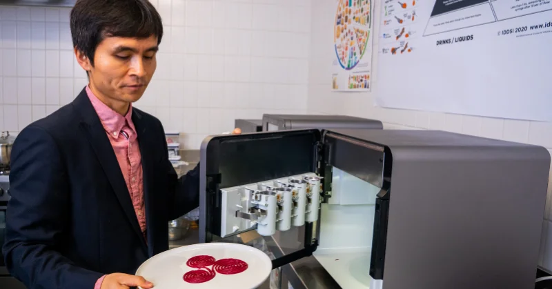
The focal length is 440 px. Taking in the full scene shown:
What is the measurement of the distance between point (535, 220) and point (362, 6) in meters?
1.33

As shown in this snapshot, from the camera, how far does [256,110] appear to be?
282cm

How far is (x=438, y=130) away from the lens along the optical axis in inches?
48.9

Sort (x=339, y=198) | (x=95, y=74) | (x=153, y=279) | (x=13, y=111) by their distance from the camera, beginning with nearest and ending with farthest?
(x=153, y=279), (x=95, y=74), (x=339, y=198), (x=13, y=111)

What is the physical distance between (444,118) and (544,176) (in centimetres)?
52

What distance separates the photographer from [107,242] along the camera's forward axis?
95 cm

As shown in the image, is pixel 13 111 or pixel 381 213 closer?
pixel 381 213

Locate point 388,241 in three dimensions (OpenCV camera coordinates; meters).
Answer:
(0.21, 0.18, 0.80)

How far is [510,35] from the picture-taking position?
110 cm

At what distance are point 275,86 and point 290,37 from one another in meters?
0.33

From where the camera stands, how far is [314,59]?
8.87 feet

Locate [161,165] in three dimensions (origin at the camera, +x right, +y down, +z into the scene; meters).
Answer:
(-0.31, 0.06, 1.17)

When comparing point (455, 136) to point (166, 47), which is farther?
point (166, 47)

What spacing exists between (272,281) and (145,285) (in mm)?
691

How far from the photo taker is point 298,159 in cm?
111

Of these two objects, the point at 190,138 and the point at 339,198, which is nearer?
the point at 339,198

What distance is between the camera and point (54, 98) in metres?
2.64

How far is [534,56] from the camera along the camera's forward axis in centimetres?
103

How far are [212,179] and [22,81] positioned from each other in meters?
2.25

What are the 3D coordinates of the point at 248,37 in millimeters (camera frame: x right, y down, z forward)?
(-177, -677, 2762)

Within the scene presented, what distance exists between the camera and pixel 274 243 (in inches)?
43.7

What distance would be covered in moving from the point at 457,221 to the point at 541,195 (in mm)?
184

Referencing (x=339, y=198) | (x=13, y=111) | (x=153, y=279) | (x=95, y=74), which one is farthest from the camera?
(x=13, y=111)
